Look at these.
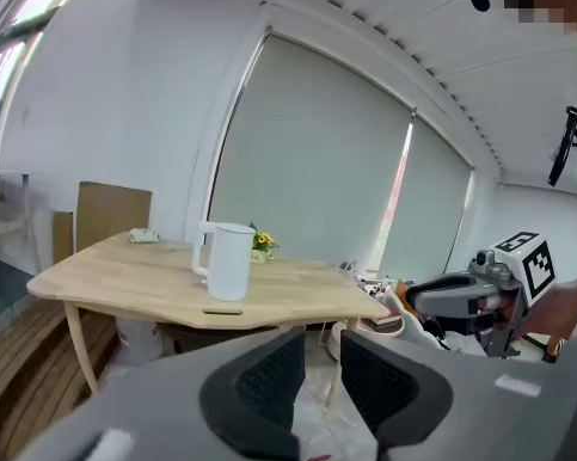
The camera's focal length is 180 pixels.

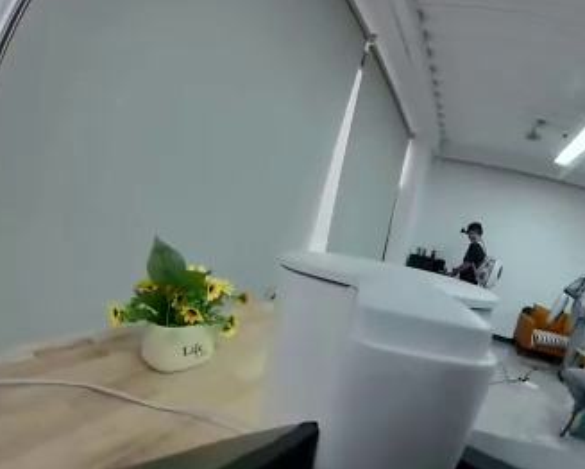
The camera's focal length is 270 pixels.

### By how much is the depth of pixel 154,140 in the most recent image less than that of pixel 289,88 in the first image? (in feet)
1.6 ft.

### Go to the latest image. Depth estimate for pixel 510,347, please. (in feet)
9.7 ft.

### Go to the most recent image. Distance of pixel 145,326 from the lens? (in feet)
1.4 ft.

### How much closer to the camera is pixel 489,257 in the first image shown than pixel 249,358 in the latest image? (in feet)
1.2 ft.

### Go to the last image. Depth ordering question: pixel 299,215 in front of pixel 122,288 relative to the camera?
No.

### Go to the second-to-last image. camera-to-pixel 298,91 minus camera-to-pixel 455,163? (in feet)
-2.2 ft.

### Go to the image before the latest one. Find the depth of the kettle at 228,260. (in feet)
1.9 ft.

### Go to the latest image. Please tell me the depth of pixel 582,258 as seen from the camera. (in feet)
8.3 ft.

